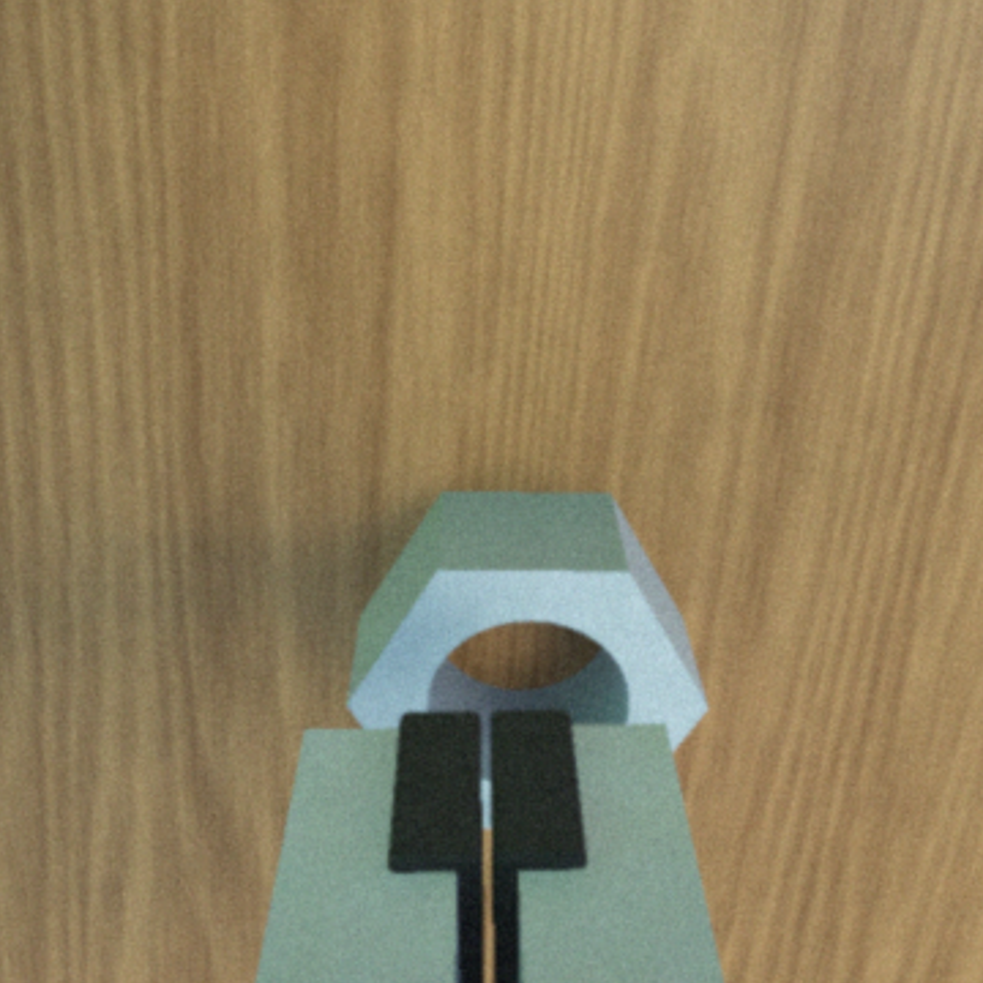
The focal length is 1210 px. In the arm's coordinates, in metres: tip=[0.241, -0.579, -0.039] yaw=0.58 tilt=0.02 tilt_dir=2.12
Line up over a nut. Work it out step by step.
Nut: pixel (514, 577)
Where the gripper would land: (483, 626)
Gap right in the image ≈ 0.004 m
Gap up in the image ≈ 0.007 m
Image right, in the arm's axes = (cos(yaw), sin(yaw)) = (cos(0.58), sin(0.58)) = (0.836, 0.548)
Image up, in the arm's axes = (-sin(yaw), cos(yaw)) = (-0.548, 0.836)
Move = gap right * image right + gap up * image up = 0.004 * (0.836, 0.548) + 0.007 * (-0.548, 0.836) = (0.000, 0.008) m
Goal = tip + move = (0.241, -0.579) + (0.000, 0.008) = (0.241, -0.571) m
Distance to move = sqrt(0.000^2 + 0.008^2) = 0.008 m
Lined up to begin with (within 0.02 m)? 0.008 < 0.02, so yes
